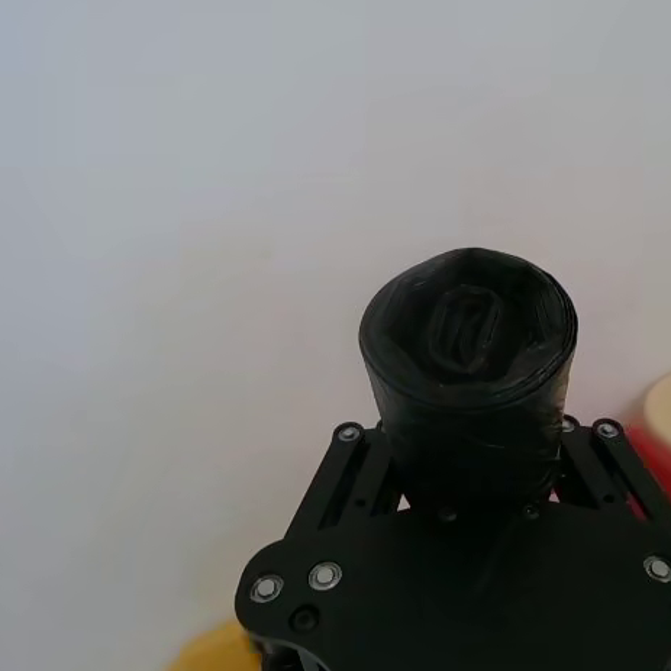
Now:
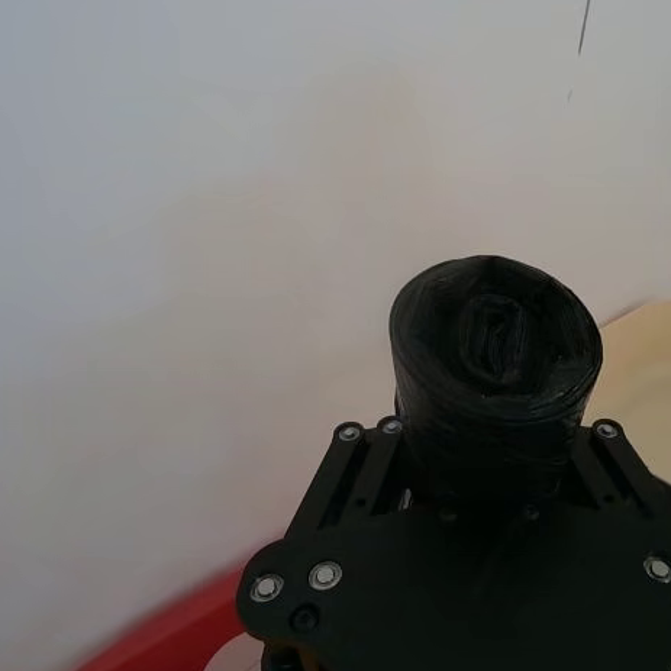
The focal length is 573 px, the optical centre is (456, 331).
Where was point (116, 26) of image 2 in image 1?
[478, 80]
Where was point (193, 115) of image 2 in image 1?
[512, 129]
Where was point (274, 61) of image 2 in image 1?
[558, 88]
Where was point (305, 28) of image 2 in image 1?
[576, 64]
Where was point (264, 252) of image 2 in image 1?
[547, 221]
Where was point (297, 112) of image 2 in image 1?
[571, 120]
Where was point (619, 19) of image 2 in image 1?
out of view
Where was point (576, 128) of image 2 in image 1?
out of view
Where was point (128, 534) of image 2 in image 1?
hidden
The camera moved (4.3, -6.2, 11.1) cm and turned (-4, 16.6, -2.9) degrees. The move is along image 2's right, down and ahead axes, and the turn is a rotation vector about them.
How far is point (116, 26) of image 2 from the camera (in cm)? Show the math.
Same point in image 1: (478, 80)
Lens distortion: small
With the camera's turn undone = (478, 80) rotated by (4, -16.6, 2.9) degrees = (322, 20)
Disparity in x = 322 - 116 = 206 px
Pixels from centre = 322 - 456 = -134 px
Depth = (focal length * move right - pixels from centre * move ahead) / disparity = (573 * 4.3 - (-134) * 11.1) / 206 = (2463.9 - (-1487.4)) / 206 = 3951.3 / 206 = 19.2 cm
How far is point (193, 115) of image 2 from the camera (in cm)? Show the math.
Same point in image 1: (512, 129)
Lens distortion: small
With the camera's turn undone = (512, 129) rotated by (4, -16.6, 2.9) degrees = (355, 79)
Disparity in x = 355 - 193 = 162 px
Pixels from centre = 355 - 456 = -101 px
Depth = (focal length * move right - pixels from centre * move ahead) / disparity = (573 * 4.3 - (-101) * 11.1) / 162 = (2463.9 - (-1121.1)) / 162 = 3585 / 162 = 22.1 cm
